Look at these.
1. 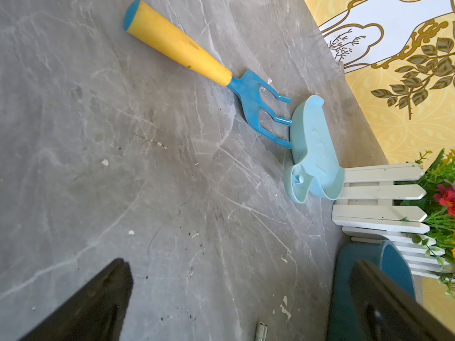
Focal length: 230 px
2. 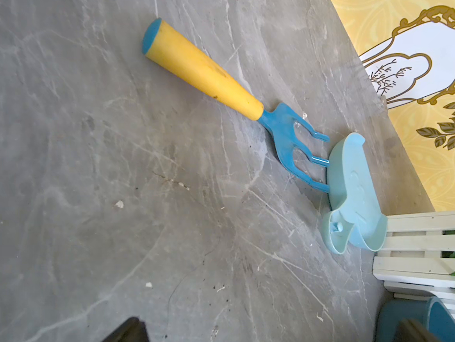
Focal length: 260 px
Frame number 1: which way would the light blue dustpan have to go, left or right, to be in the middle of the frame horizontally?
left
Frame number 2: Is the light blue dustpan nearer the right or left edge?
right
